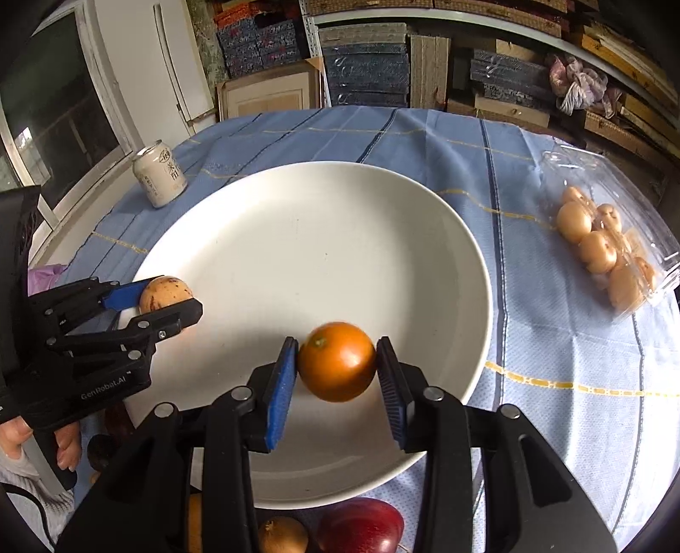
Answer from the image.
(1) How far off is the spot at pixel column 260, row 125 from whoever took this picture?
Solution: Maybe 18.1 in.
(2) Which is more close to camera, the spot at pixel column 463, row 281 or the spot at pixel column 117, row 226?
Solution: The spot at pixel column 463, row 281 is closer to the camera.
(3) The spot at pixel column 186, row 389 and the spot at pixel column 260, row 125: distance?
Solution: It comes to 20.1 in.
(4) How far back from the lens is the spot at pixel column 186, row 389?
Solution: Maybe 5.4 in.
